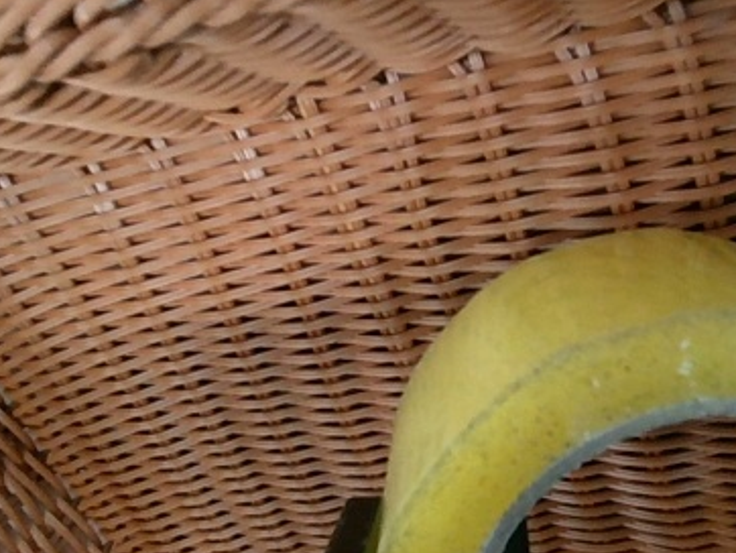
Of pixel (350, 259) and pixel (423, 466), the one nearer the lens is pixel (423, 466).
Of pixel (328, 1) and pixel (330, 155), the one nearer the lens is pixel (328, 1).
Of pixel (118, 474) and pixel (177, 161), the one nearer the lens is pixel (177, 161).
